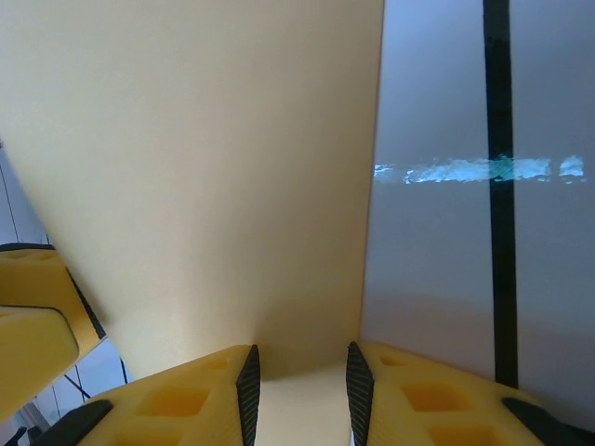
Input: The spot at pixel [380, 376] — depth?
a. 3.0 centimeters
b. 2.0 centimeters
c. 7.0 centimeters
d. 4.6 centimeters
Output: c
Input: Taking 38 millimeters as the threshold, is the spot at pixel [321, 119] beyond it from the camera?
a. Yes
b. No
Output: a
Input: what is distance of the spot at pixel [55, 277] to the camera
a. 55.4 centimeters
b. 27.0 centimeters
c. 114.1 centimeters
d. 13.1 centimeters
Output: d
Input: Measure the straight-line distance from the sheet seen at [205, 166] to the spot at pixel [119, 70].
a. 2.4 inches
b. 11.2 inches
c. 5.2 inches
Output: a
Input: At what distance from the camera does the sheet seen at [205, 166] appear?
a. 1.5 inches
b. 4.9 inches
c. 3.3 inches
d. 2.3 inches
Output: b
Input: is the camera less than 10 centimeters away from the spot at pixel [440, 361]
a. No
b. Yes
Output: b
